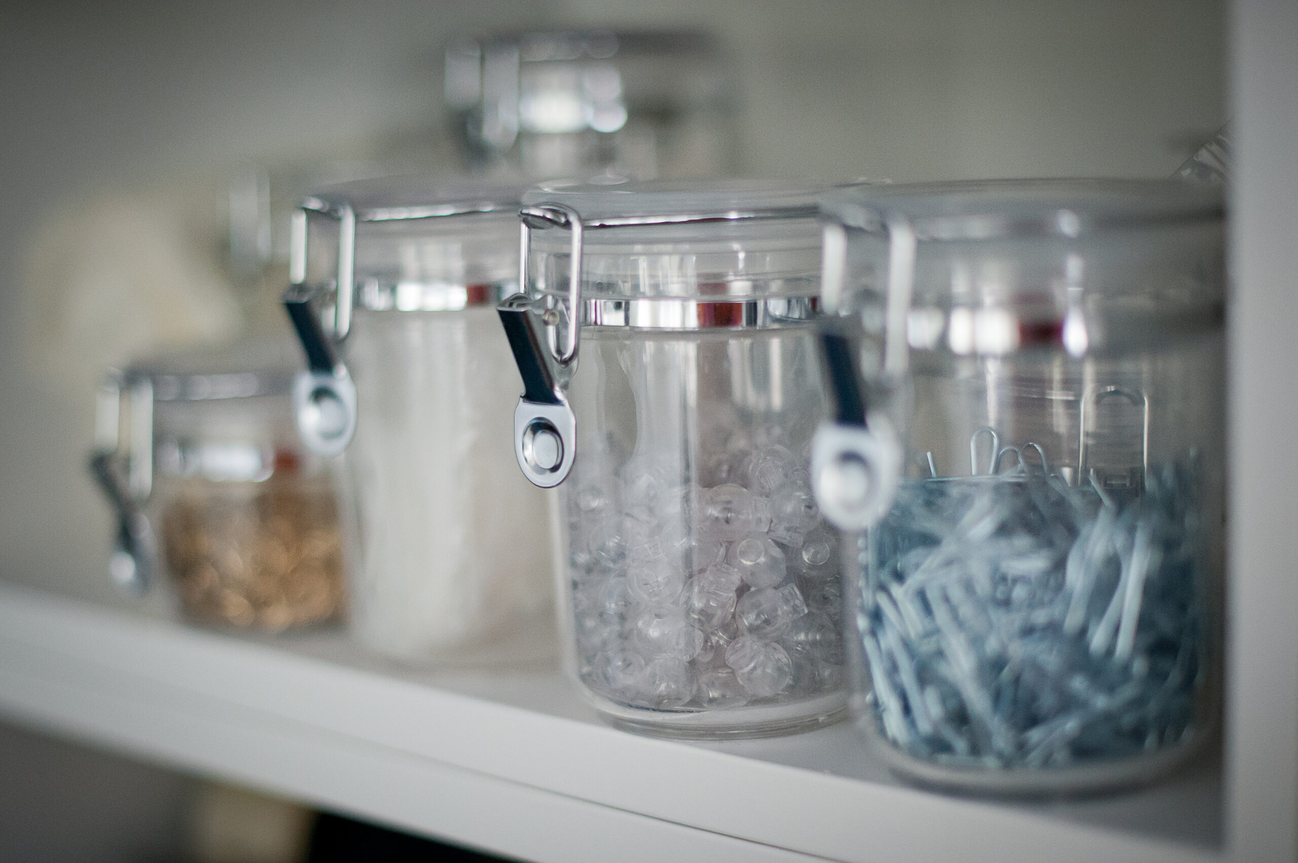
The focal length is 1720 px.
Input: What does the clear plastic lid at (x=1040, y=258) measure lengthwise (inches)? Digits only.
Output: 3.1
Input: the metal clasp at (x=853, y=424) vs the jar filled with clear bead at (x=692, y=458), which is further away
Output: jar filled with clear bead
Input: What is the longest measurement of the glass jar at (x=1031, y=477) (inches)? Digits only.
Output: 5.1
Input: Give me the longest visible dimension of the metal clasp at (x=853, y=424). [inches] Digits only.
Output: 2.5
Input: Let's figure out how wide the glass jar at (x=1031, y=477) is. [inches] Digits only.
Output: 3.4
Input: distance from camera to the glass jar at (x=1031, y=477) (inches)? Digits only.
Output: 14.7
